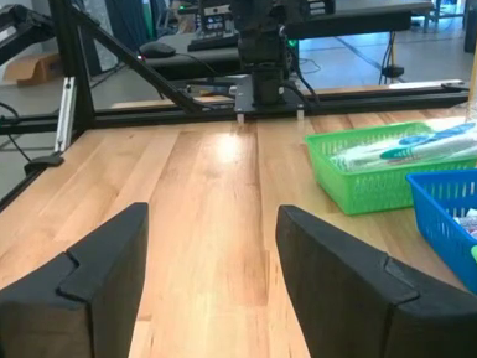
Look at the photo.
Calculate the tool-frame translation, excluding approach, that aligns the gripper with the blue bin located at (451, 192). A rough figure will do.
right 24 centimeters and down 11 centimeters
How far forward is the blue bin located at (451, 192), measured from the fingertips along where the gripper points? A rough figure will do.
24 centimeters
